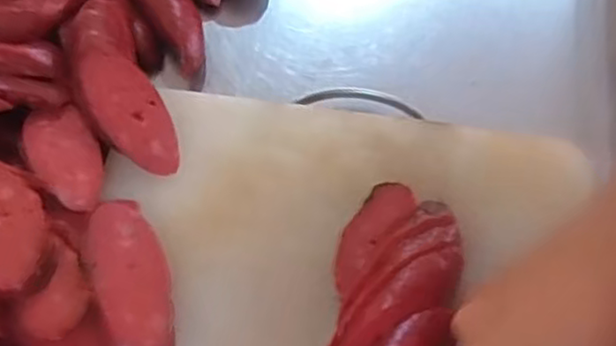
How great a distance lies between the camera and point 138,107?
440 mm

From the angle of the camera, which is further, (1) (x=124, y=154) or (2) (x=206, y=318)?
(1) (x=124, y=154)

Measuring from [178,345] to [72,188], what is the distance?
112 mm

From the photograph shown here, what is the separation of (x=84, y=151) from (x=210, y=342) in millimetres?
142

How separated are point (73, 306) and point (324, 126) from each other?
180 millimetres

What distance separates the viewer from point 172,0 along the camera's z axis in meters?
0.50

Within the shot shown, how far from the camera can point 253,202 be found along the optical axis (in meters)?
0.42

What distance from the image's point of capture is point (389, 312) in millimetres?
355

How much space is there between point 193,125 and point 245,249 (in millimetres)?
88

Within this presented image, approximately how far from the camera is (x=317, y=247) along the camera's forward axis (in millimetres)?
410

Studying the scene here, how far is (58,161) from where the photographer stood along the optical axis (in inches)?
16.76

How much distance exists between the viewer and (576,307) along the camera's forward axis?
0.29 meters

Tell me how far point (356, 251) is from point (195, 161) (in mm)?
114

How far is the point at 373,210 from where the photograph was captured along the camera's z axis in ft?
1.29

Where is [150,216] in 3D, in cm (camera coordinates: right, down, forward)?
(-9.3, 2.5, 41.8)

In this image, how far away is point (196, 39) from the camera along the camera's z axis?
48.6 cm

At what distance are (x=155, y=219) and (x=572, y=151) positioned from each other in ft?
0.82

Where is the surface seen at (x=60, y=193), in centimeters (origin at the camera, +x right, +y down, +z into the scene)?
(-14.4, 1.2, 41.2)

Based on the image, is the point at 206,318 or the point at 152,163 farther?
the point at 152,163

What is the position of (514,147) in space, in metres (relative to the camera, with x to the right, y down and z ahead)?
(0.124, -0.016, 0.429)

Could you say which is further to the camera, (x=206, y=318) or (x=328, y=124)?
(x=328, y=124)
